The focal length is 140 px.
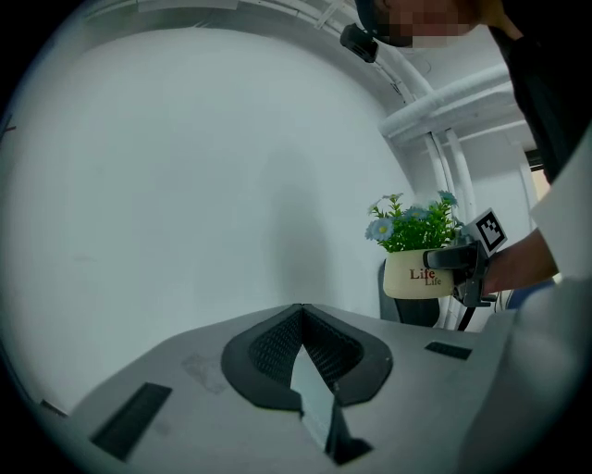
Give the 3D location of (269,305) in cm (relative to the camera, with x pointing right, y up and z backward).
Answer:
(-9.1, -22.6, -42.5)

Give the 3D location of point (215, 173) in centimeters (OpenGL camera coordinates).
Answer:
(-25.1, 19.1, -37.0)

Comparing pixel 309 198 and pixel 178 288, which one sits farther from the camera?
pixel 309 198

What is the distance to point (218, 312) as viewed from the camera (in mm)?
352

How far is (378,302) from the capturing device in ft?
2.269

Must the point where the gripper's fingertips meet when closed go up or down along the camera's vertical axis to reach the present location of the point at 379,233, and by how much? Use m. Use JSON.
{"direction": "up", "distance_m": 0.057}

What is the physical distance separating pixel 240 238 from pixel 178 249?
7.13 inches

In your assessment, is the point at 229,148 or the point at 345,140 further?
the point at 345,140

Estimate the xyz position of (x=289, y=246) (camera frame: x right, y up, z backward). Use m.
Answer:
(-0.025, -0.037, -0.471)

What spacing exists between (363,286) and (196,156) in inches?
33.61

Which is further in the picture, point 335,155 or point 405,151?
point 405,151

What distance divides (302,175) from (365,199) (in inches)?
14.96

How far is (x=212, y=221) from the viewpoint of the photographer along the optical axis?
365 millimetres

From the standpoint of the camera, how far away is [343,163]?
0.620 meters

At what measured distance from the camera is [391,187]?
827 mm

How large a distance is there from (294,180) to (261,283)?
37.9 centimetres

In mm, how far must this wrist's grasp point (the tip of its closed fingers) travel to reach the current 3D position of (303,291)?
403

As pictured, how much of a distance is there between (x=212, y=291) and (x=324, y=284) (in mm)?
394

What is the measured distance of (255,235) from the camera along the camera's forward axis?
421 mm

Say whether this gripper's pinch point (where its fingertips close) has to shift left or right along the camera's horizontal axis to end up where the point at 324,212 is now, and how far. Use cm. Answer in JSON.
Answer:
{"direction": "right", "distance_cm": 9.9}

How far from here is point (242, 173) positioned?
0.410 metres

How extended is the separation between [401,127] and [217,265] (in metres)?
1.412

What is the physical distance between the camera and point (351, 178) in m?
0.634

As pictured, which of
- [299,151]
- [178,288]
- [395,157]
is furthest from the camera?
[395,157]

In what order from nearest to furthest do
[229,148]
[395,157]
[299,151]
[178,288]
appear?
[178,288], [229,148], [299,151], [395,157]

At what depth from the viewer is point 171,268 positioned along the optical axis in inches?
11.97

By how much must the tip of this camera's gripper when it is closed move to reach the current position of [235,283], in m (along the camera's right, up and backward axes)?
(-0.192, -0.089, -0.274)
